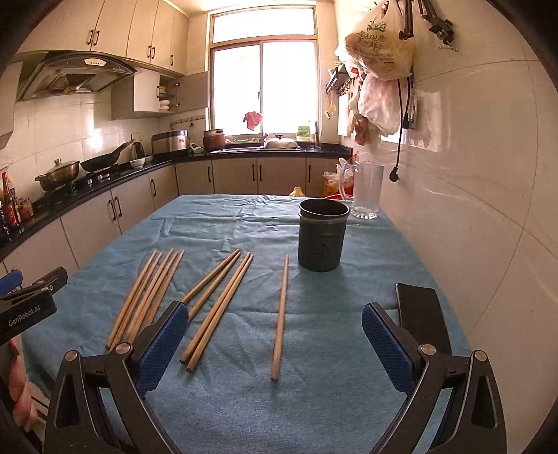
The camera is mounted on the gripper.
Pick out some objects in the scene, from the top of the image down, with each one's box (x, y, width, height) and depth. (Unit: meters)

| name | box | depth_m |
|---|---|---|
| plastic bag | [358, 74, 43, 62] | 0.606 |
| red cloth | [243, 111, 20, 20] | 1.690 |
| rice cooker | [151, 130, 38, 24] | 1.512 |
| metal cooking pot | [264, 134, 34, 15] | 1.603 |
| clear glass mug | [339, 161, 45, 58] | 0.535 |
| dark gray cup | [298, 198, 51, 74] | 0.300 |
| wooden chopstick | [124, 249, 49, 94] | 0.215 |
| wooden chopstick | [142, 250, 42, 78] | 0.241 |
| wooden chopstick | [110, 252, 52, 98] | 0.242 |
| wooden chopstick | [180, 253, 71, 111] | 0.196 |
| wooden chopstick | [186, 254, 68, 119] | 0.193 |
| wooden chopstick | [271, 255, 17, 126] | 0.183 |
| black smartphone | [395, 283, 57, 72] | 0.231 |

